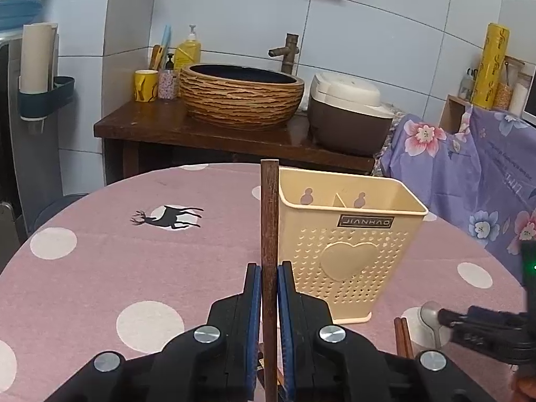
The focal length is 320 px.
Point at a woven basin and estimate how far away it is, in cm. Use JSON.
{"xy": [231, 96], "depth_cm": 81.2}
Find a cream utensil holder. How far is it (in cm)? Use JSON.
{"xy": [346, 231], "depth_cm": 26.9}
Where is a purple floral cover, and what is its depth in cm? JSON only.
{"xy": [498, 179], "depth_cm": 89.2}
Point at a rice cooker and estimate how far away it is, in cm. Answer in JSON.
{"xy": [348, 120], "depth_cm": 79.4}
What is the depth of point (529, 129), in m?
0.784
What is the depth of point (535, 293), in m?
0.180
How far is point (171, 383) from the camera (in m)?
0.060
